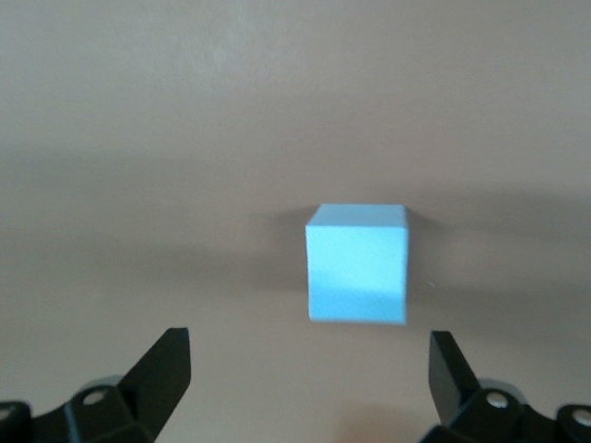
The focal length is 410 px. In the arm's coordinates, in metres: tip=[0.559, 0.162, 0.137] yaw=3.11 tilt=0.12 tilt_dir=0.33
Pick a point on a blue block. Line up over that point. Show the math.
Blue block: pixel (357, 242)
Going straight down, the gripper lands at: (335, 273)
Error right in the picture ≈ 0.012 m
Error up in the picture ≈ 0.019 m
Picture right, in the arm's axes = (cos(yaw), sin(yaw)) = (cos(3.11), sin(3.11)) = (-1.000, 0.032)
Picture up, in the arm's axes = (-sin(yaw), cos(yaw)) = (-0.032, -1.000)
Move = error right * picture right + error up * picture up = 0.012 * (-1.000, 0.032) + 0.019 * (-0.032, -1.000) = (-0.013, -0.019) m
Goal = tip + move = (0.559, 0.162) + (-0.013, -0.019) = (0.546, 0.143) m
Distance to move = sqrt((-0.013)^2 + (-0.019)^2) = 0.023 m
Lined up already (within 0.02 m)? 0.023 >= 0.02, so no
